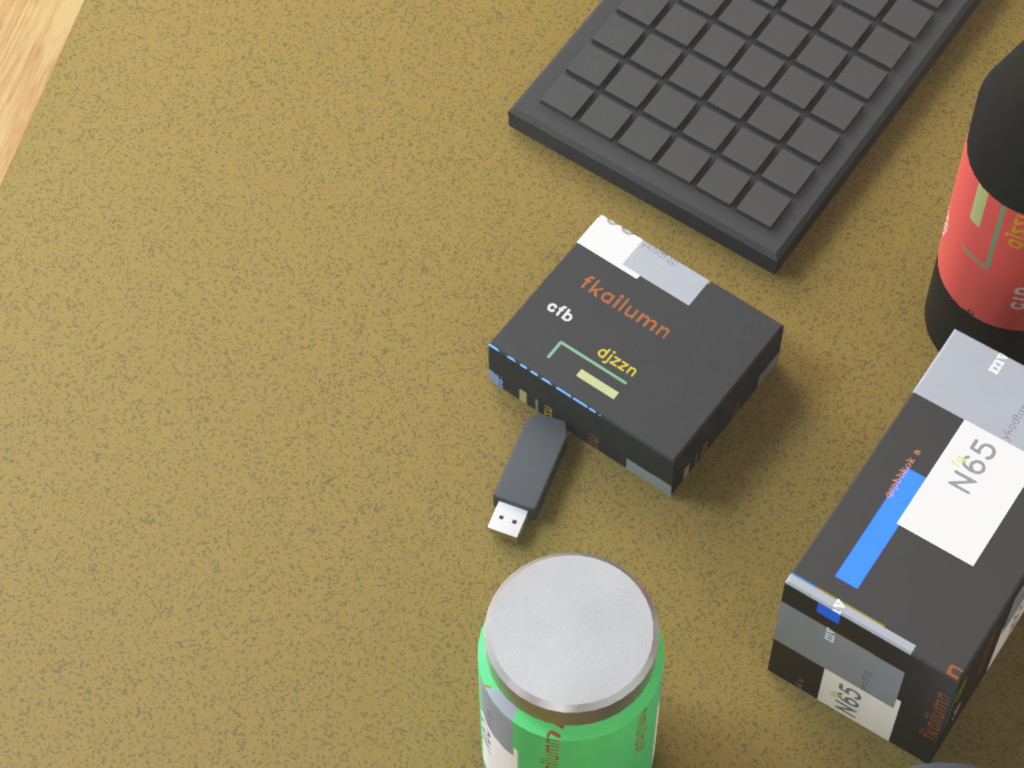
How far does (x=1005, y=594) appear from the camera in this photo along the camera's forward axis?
879 millimetres

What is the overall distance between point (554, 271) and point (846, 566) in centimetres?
18.6

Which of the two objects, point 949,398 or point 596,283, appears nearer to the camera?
point 949,398

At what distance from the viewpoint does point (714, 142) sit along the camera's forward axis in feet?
3.430

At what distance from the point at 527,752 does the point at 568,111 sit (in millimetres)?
305

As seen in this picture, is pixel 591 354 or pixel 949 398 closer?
pixel 949 398

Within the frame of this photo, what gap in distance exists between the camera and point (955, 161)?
1061mm

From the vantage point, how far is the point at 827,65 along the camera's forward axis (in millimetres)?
1064

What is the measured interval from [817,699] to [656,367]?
0.140 meters

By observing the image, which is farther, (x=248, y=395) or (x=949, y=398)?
(x=248, y=395)

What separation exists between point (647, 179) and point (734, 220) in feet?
0.130

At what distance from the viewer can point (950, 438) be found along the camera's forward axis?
909mm

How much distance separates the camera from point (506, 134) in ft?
3.507

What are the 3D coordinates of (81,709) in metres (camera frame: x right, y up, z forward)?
(-0.158, -0.119, 0.942)

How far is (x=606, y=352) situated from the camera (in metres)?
0.983

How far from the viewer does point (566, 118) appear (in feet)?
3.463

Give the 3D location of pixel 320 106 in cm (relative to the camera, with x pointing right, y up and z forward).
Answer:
(-8.0, 11.6, 107.7)
